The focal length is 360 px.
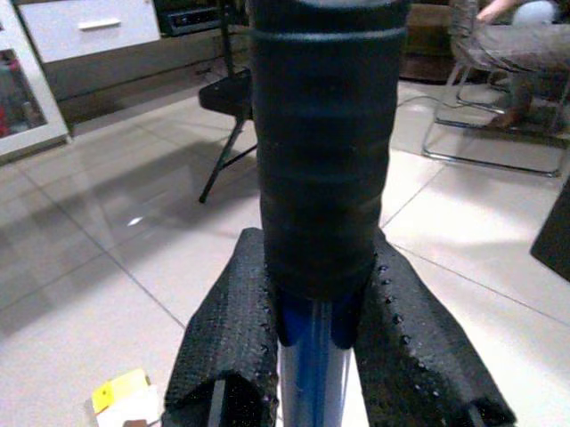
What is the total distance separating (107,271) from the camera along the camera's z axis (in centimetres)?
91.3

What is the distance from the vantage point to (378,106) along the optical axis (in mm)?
58

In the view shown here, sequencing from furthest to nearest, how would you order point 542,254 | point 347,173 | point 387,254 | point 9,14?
1. point 9,14
2. point 542,254
3. point 387,254
4. point 347,173

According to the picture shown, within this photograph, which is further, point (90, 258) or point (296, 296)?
point (90, 258)

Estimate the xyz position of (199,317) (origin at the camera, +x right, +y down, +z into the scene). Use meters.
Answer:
(-0.017, 0.021, 0.069)

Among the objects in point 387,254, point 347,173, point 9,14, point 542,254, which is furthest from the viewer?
point 9,14

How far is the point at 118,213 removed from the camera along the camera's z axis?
1.11 m

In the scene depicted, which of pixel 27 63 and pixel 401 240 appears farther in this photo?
pixel 27 63

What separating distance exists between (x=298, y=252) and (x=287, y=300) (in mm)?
13

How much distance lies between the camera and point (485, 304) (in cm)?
79.2

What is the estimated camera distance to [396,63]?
2.39 inches

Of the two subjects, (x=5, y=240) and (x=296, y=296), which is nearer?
(x=296, y=296)

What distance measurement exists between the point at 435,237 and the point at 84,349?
2.886 ft

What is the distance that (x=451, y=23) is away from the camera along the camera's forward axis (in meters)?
1.12

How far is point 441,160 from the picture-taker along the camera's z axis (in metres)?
1.30

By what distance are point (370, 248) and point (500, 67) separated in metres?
1.28

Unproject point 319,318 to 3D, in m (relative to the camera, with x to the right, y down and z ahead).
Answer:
(0.006, 0.022, 0.071)

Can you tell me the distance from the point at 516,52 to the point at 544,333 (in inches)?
31.76

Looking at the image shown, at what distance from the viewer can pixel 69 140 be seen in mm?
1538

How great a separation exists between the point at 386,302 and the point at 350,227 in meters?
0.02

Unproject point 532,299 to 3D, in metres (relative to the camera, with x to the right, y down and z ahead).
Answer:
(0.547, 0.201, 0.799)

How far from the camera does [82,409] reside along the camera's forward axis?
0.65 m

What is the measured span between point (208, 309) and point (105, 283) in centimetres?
93.5
